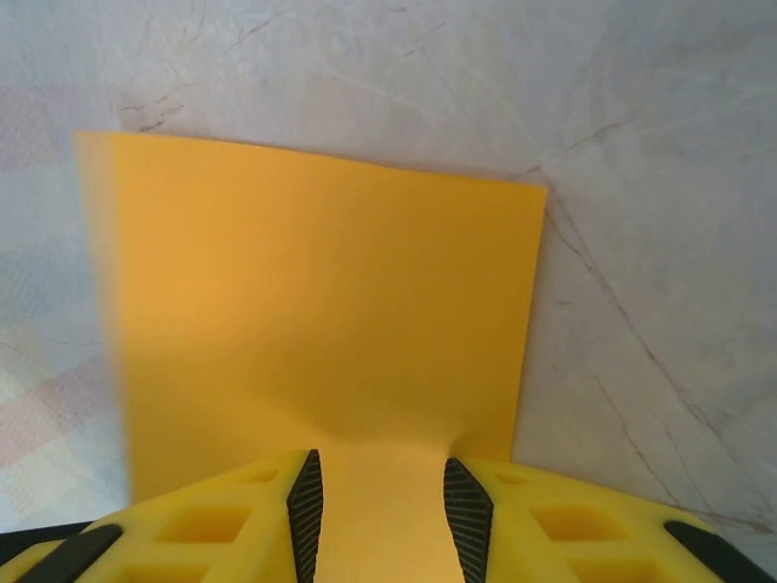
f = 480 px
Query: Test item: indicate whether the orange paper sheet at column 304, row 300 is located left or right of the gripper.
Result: left
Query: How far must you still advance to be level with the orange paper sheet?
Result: ~16 mm
